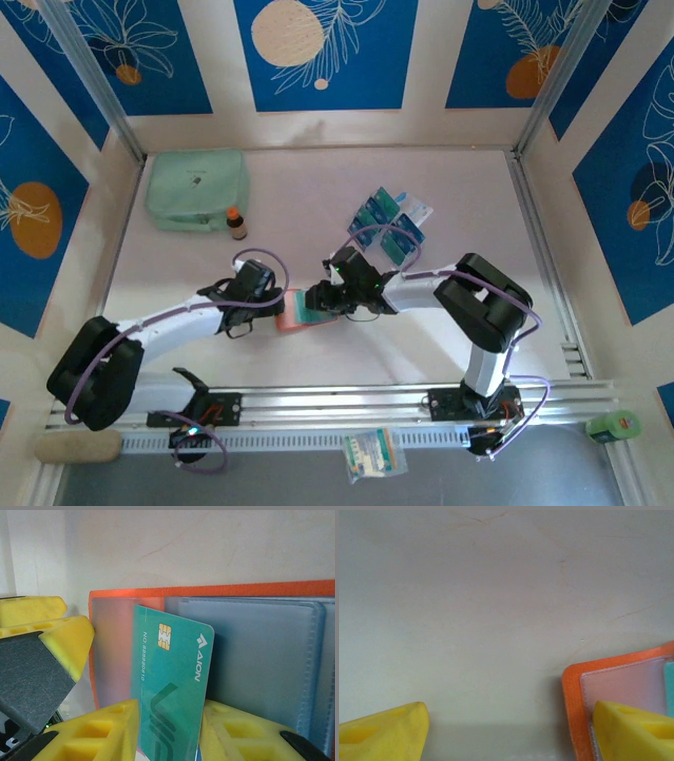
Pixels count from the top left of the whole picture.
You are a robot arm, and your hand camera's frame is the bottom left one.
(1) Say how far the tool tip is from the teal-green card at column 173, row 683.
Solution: 1.3 centimeters
